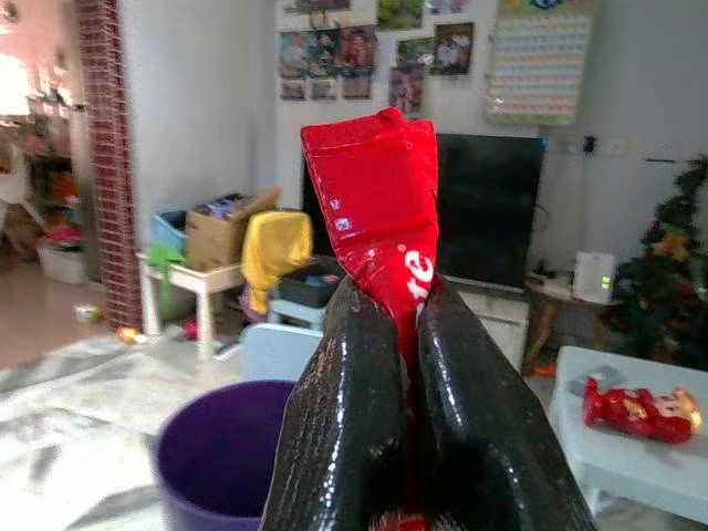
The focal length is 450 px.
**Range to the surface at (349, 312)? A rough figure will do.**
7 centimeters.

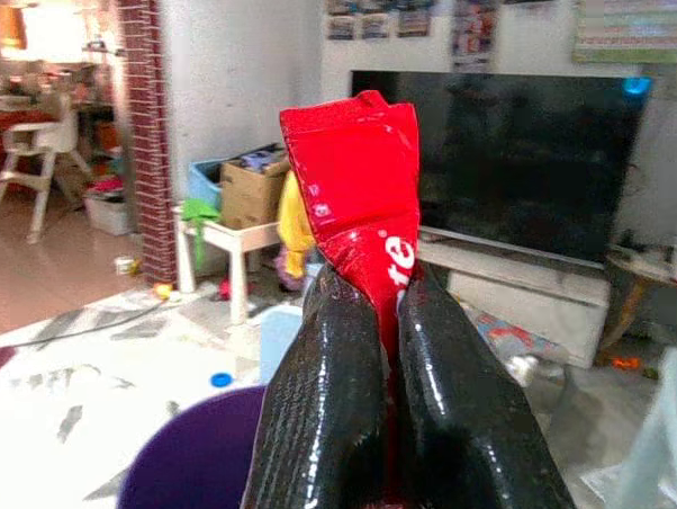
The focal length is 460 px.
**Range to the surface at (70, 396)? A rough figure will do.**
136 centimeters.

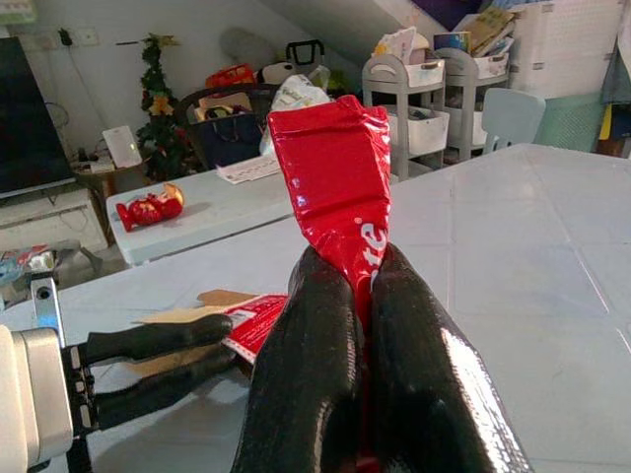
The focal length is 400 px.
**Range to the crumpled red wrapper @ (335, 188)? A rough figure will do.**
9 centimeters.

